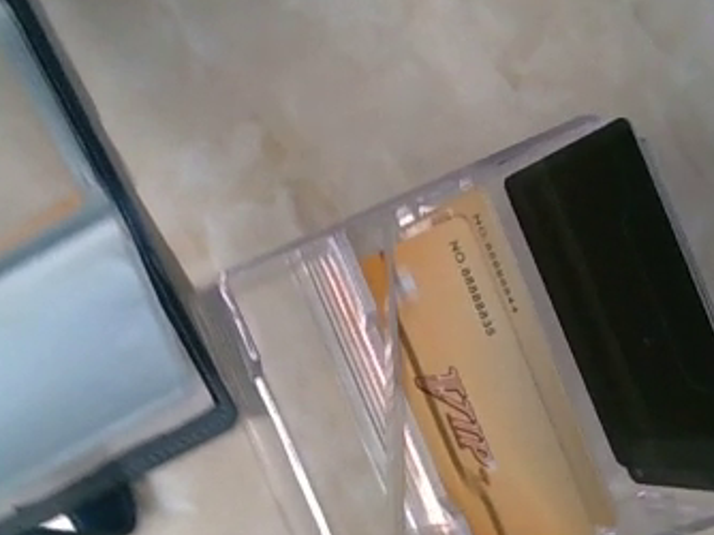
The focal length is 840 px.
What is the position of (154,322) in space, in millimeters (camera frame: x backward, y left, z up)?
(-250, 59, -16)

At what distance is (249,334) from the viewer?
258 mm

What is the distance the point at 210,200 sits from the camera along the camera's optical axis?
0.260 meters

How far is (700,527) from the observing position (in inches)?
10.02

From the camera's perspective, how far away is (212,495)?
0.258 metres

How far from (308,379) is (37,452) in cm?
8.1

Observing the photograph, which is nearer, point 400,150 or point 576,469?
point 576,469

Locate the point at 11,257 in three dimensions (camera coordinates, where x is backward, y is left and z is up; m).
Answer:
(-0.248, 0.100, 0.003)

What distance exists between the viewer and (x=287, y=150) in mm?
260

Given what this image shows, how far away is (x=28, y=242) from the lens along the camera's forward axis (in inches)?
9.76

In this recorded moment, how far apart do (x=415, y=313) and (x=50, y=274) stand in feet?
0.354

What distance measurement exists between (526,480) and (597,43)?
5.36 inches

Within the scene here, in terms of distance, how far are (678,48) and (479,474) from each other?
144 millimetres

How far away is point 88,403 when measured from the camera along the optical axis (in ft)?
0.808

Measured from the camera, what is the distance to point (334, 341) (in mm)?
258

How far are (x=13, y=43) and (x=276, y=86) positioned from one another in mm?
80

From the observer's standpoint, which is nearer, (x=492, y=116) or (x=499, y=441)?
(x=499, y=441)

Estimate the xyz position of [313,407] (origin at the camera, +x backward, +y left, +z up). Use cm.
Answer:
(-25.8, 1.3, -4.3)

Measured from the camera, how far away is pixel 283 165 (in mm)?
260

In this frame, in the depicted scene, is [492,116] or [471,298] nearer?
[471,298]
